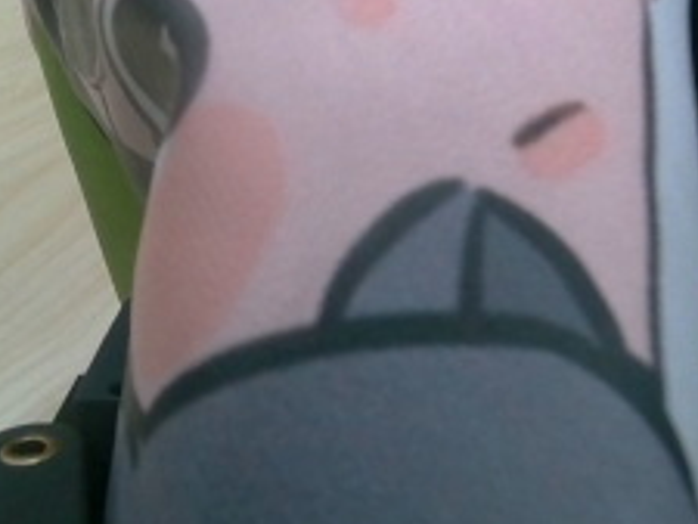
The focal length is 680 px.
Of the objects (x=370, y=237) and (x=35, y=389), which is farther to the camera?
(x=35, y=389)

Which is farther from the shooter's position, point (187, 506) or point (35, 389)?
point (35, 389)

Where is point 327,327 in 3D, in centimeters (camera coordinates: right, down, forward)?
(-0.2, 0.5, 5.2)

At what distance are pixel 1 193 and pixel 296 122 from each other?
0.229 meters

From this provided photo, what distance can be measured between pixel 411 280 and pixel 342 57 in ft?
0.066

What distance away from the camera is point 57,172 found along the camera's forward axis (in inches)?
10.30

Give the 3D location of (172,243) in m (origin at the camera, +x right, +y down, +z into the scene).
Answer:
(-0.016, -0.002, 0.058)

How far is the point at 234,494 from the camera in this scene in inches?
2.00

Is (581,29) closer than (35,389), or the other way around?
(581,29)

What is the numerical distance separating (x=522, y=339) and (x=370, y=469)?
0.049 ft

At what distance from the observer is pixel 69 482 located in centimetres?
6.9

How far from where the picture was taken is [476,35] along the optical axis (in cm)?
5.9

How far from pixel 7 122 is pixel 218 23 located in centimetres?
24.9

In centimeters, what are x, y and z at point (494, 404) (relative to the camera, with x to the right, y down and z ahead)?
(1.0, 1.0, 5.1)

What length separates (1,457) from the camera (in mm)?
72

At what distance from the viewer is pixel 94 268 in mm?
241

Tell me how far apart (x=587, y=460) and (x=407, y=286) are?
0.018 meters

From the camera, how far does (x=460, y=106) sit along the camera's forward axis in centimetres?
5.7

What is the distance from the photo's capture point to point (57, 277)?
0.233 m

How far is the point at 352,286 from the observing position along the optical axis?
53 millimetres

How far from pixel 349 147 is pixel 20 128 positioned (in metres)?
0.258
